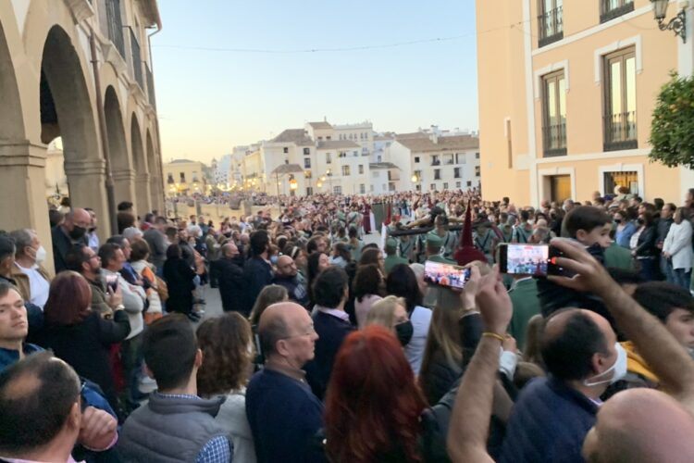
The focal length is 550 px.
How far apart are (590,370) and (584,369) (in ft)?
0.10

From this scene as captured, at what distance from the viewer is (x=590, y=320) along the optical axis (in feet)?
6.97

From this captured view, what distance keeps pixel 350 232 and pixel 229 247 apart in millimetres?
2583

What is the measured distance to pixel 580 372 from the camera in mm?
2043

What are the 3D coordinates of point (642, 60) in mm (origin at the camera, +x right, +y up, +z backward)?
(7714, 4455, -14328)

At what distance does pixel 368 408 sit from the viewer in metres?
1.91

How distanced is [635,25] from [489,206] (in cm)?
712

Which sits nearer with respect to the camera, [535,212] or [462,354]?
[462,354]

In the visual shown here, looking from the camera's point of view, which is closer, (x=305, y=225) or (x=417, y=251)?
(x=417, y=251)

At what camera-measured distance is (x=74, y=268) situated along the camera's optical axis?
475 cm

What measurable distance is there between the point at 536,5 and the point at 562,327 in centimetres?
1904

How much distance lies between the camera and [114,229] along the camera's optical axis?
10.5m

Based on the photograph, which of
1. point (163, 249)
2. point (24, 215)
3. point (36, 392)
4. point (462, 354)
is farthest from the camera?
point (163, 249)

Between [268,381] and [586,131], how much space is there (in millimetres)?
16827

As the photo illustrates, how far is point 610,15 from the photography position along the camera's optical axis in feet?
50.6

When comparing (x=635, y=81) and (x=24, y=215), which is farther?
(x=635, y=81)

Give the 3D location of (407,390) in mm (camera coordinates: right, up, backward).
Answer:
(215, -564, -1951)

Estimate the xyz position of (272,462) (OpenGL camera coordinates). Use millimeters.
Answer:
(-325, -1007, -2395)

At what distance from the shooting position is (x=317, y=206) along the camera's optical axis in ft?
124

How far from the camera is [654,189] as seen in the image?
14406mm

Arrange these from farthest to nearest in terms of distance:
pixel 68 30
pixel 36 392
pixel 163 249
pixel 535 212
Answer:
pixel 535 212 > pixel 163 249 > pixel 68 30 > pixel 36 392

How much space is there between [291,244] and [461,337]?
21.3 ft

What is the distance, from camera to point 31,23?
6.18m
